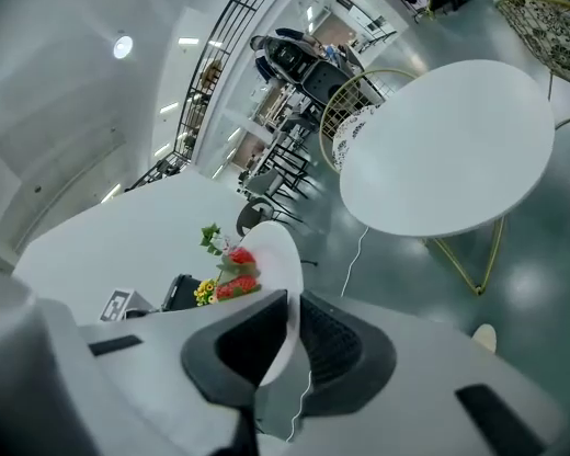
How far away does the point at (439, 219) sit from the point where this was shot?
about 17.8 centimetres
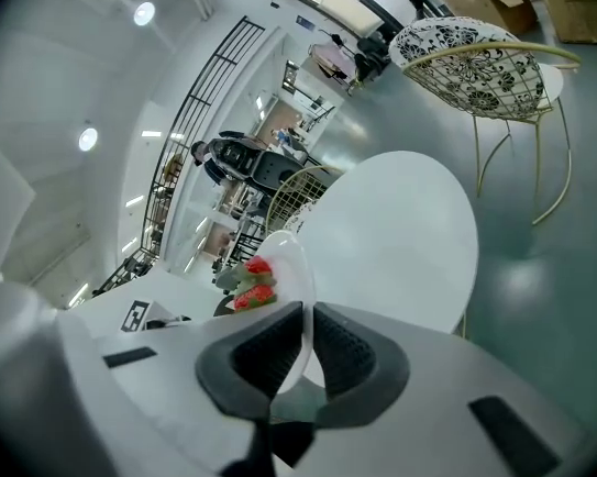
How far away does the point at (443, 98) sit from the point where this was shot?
about 31.5 centimetres
